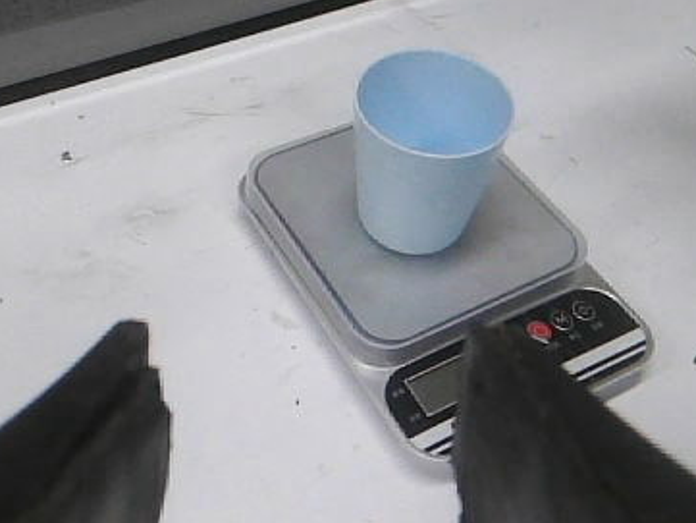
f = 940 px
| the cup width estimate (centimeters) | 6.5 |
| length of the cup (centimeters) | 10.0 |
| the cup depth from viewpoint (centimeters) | 47.8 |
